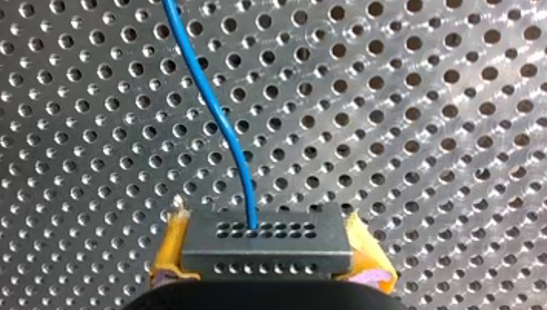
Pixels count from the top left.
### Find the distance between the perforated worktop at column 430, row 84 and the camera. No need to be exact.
265 mm

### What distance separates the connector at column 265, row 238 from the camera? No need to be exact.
122 mm

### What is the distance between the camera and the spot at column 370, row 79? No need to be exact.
270 mm

